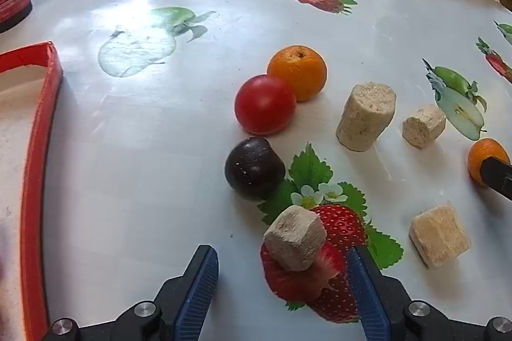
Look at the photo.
| the red tomato near [265, 103] grip opening | 3.2 cm. |
| the red tomato near [265, 103] depth value | 14.7 cm. |
| Distance (the tan block near [439, 238], the red tomato near [265, 103]) | 11.1 cm. |
| distance camera to the tan block near [439, 238] | 13.1 cm. |
